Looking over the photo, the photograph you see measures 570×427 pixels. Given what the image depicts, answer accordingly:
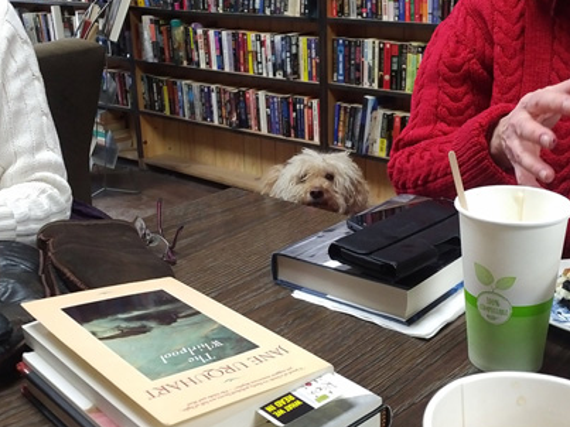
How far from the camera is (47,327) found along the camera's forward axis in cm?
60

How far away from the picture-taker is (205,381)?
52cm

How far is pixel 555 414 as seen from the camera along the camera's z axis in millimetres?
465

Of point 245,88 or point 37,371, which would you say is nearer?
point 37,371

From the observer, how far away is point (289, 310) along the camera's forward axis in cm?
77

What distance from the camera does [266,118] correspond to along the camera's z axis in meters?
3.54

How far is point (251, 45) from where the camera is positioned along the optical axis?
3.44 meters

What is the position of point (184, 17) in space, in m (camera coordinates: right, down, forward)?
(-0.59, -1.15, 3.88)

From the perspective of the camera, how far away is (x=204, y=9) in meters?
3.56

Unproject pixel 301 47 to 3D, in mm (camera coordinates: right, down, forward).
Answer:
(84, -814, 3213)

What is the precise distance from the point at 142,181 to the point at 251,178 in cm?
69

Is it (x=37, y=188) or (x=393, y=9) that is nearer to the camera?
(x=37, y=188)

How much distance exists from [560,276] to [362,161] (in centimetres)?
260

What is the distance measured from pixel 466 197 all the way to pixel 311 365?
226 millimetres

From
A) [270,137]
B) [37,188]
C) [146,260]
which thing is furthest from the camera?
[270,137]

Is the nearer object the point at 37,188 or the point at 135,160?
the point at 37,188

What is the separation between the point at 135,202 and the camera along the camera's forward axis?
11.9 ft

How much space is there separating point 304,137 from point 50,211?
2443 mm

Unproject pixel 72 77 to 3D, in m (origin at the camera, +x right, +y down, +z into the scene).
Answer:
(-0.66, -0.43, 2.08)

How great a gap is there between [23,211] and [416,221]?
58 centimetres

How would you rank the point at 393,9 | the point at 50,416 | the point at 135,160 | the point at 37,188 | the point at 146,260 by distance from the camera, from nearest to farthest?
the point at 50,416 < the point at 146,260 < the point at 37,188 < the point at 393,9 < the point at 135,160

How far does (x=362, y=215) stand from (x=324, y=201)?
1.57 metres

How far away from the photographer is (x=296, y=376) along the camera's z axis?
0.54 meters
